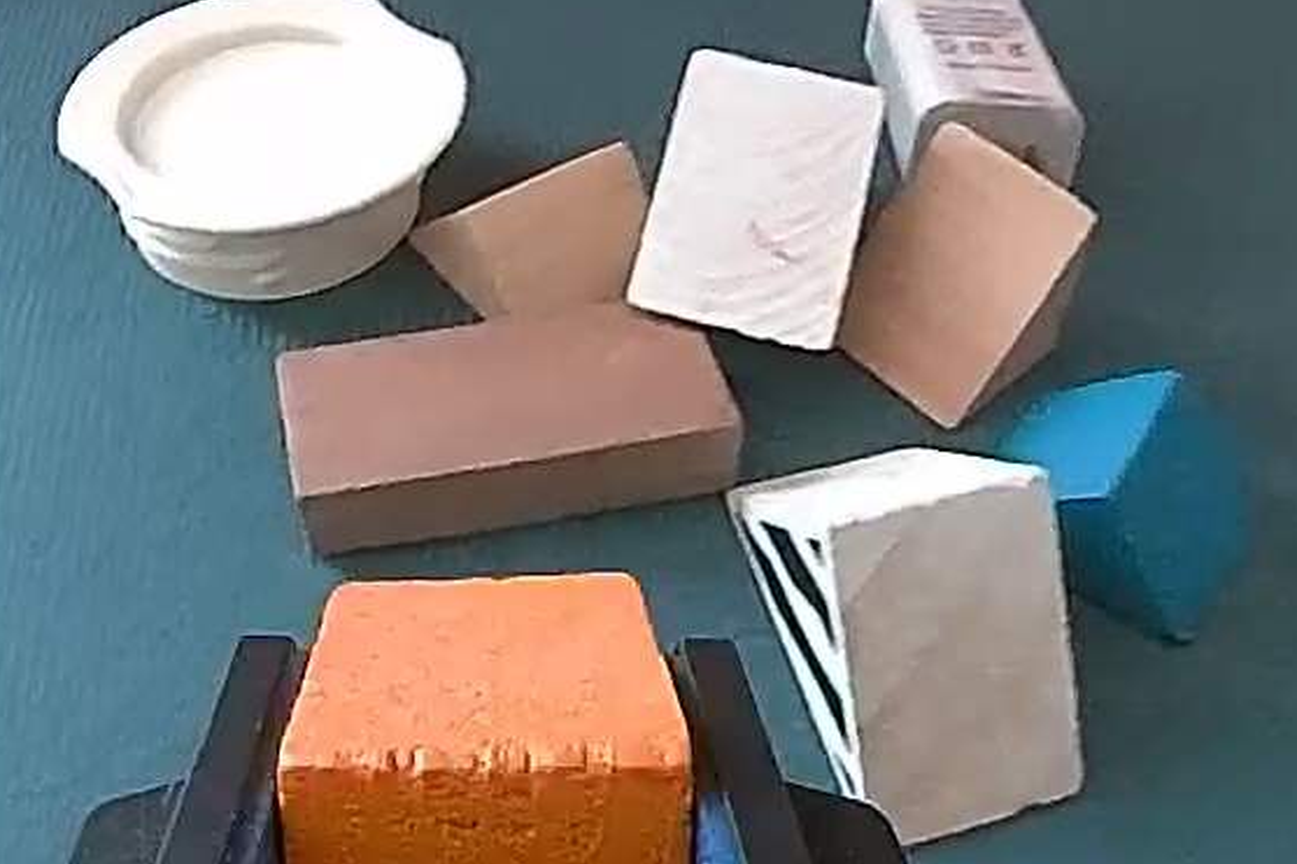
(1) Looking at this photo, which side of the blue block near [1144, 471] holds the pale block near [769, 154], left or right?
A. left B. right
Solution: A.
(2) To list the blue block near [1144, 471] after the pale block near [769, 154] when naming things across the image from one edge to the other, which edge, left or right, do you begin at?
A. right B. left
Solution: B.
